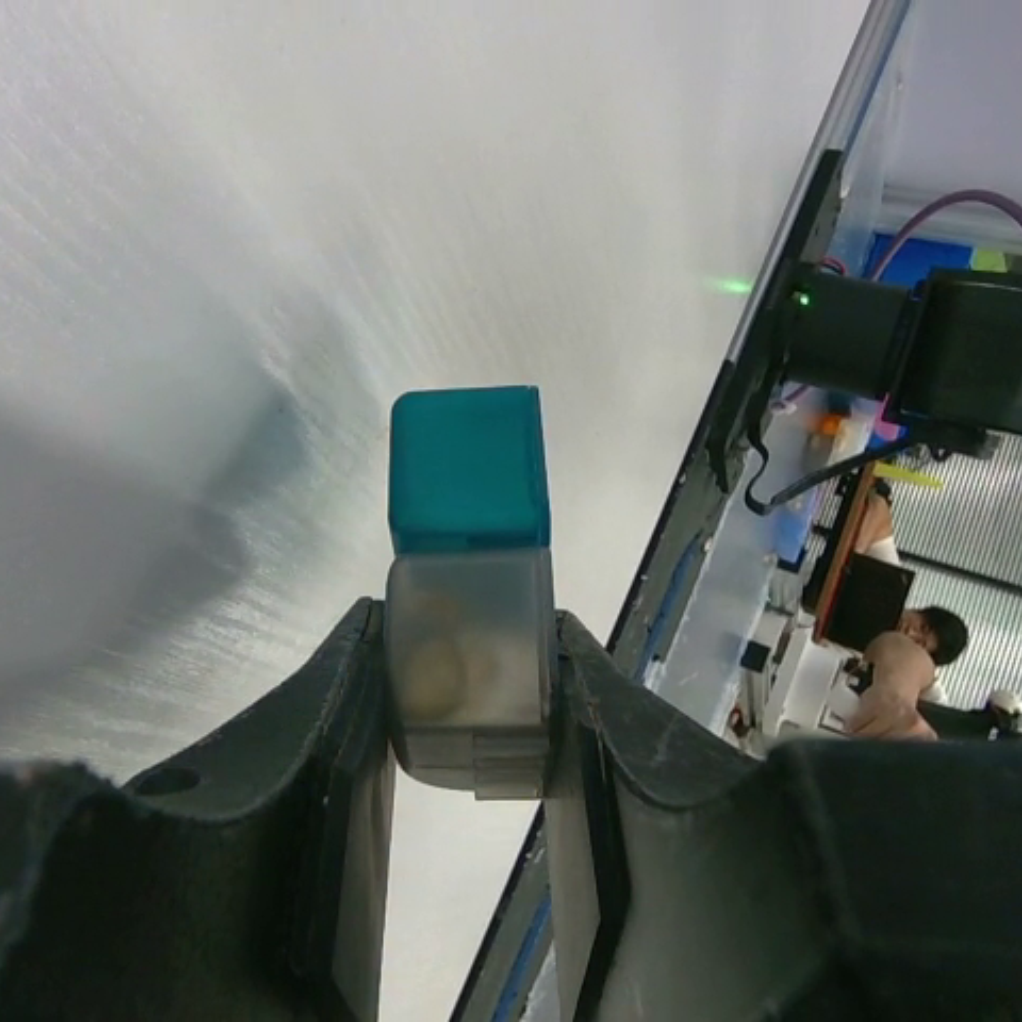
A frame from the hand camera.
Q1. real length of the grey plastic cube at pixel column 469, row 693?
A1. Approximately 3.4 cm.

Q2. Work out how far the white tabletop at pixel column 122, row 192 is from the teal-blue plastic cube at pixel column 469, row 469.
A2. Approximately 5.6 cm.

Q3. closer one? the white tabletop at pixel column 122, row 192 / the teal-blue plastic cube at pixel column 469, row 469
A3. The white tabletop.

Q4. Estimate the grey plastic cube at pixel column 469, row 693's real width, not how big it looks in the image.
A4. Approximately 2.1 cm.

